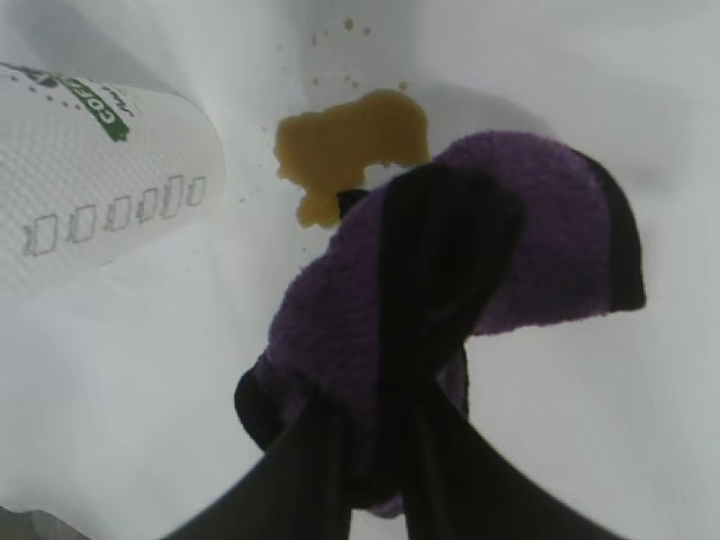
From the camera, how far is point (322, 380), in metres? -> 0.101 metres
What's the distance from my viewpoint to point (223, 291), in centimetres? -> 25.2 centimetres
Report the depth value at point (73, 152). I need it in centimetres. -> 16.8 centimetres
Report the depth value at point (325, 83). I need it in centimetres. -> 20.7 centimetres
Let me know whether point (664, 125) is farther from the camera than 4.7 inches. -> yes
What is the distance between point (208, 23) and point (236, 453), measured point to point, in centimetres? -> 18.7 centimetres
